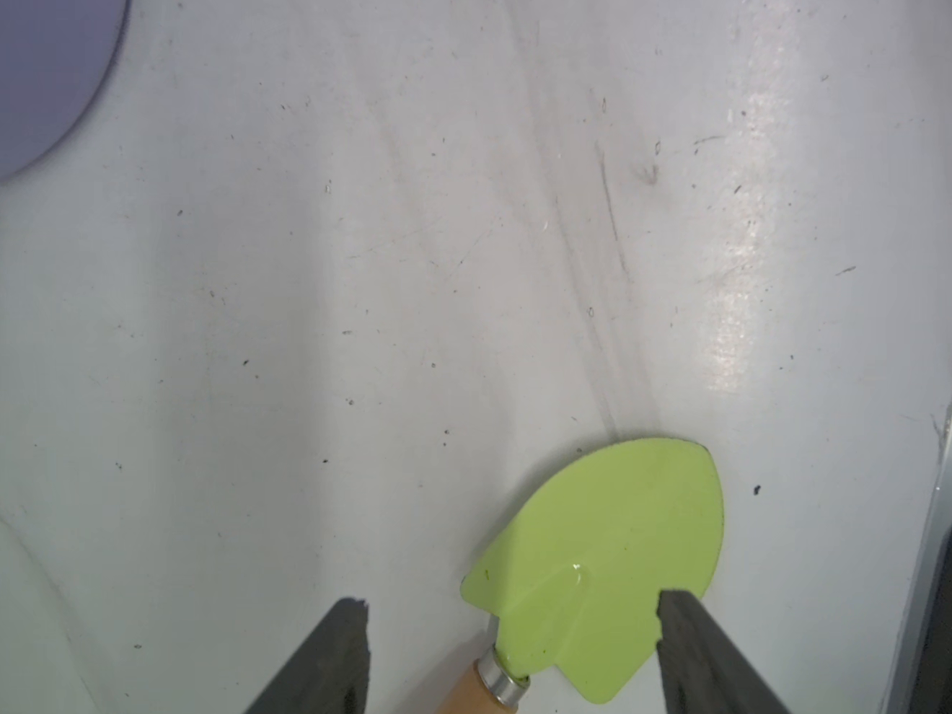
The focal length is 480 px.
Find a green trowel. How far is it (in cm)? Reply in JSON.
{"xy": [613, 534], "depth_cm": 17.3}
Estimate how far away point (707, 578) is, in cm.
17.7
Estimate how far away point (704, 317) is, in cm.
16.3
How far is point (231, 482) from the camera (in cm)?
18.2
